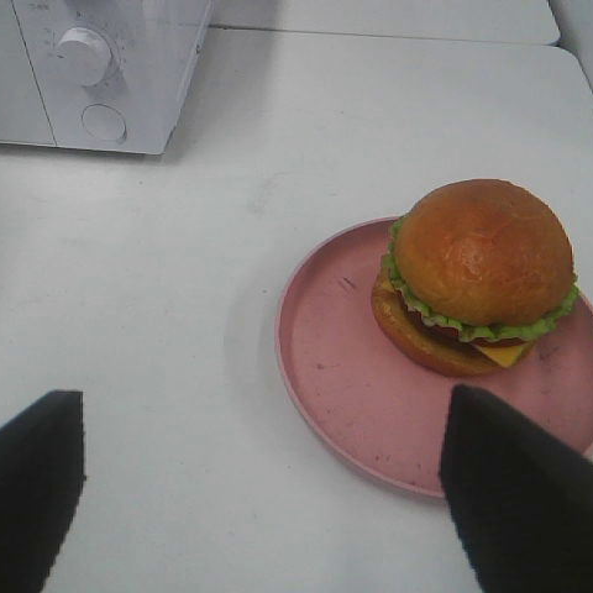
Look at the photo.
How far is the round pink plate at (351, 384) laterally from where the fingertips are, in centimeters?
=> 6.1 cm right
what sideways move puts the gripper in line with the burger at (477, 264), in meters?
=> 0.124 m right
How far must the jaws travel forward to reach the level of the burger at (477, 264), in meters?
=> approximately 0.220 m
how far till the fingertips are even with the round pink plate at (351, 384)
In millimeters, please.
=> approximately 242 mm
